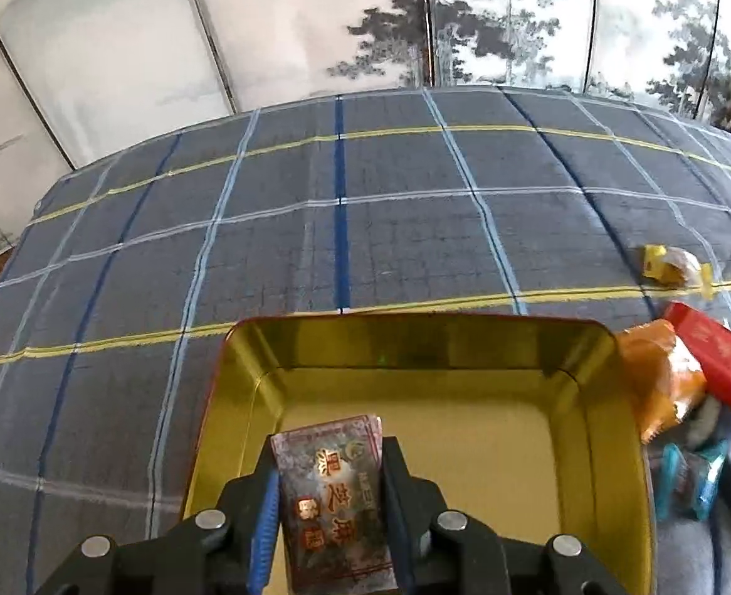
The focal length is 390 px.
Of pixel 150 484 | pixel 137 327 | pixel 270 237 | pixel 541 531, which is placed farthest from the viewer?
pixel 270 237

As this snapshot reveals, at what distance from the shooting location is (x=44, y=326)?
24.9 cm

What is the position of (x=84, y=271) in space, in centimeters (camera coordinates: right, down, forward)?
(-25.5, -3.2, 28.5)

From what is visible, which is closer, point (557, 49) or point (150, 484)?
point (150, 484)

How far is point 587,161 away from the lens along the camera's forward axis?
0.315 meters

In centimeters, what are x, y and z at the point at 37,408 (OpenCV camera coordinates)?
(-24.1, 7.5, 19.8)

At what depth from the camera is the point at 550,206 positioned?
0.895 feet

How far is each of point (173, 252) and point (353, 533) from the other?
0.260 metres

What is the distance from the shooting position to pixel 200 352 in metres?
0.217

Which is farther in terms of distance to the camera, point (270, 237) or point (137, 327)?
point (270, 237)

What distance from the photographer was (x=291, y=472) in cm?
10.1

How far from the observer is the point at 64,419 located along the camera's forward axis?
0.192 meters

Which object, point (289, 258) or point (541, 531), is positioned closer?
point (541, 531)

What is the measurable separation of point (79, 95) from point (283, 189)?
33.88 inches

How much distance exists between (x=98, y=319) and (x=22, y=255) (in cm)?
24.2

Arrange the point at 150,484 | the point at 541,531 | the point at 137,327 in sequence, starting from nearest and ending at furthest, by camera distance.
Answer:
the point at 541,531 < the point at 150,484 < the point at 137,327

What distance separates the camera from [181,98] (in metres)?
0.799

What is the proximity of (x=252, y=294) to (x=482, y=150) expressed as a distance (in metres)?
0.241

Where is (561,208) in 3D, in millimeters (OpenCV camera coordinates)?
(155, -74, 272)

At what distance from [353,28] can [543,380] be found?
33.58 inches

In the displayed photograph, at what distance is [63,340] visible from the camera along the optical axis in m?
0.236

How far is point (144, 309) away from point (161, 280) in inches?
1.08

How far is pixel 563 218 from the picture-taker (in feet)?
0.865
